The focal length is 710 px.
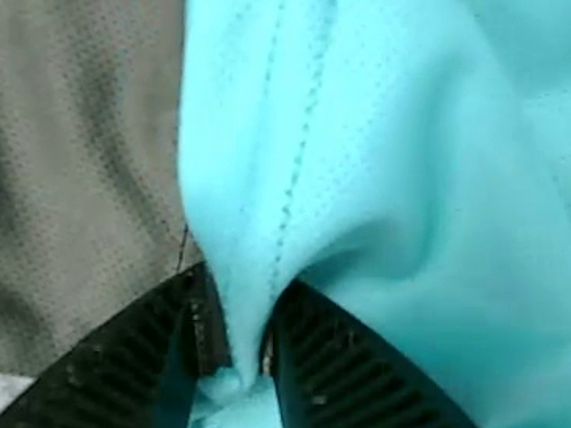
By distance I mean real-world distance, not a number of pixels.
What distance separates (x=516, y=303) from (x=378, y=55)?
0.049 m

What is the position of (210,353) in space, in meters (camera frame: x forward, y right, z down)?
(0.119, -0.012, 0.023)

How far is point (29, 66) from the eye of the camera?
113mm

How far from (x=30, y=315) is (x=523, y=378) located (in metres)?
0.085

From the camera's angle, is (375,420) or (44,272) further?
(44,272)

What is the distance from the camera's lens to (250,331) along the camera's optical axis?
4.57 inches

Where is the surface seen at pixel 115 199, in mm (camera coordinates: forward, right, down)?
(119, -29, -2)

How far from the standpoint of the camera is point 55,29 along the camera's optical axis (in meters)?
0.112

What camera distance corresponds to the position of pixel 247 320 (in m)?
0.115

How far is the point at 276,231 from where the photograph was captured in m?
0.110

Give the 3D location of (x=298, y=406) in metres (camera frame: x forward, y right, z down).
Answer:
(0.097, 0.002, 0.025)

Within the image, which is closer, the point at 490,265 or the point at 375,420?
the point at 375,420

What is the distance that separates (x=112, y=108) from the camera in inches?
4.58

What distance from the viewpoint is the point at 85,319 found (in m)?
0.123

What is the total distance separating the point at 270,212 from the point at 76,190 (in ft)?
0.111

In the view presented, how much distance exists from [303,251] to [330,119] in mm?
21

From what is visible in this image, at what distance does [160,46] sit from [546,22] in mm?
63

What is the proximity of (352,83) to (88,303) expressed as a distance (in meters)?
0.058

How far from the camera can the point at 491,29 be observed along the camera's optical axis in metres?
0.114

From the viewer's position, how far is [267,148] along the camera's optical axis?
4.26 inches
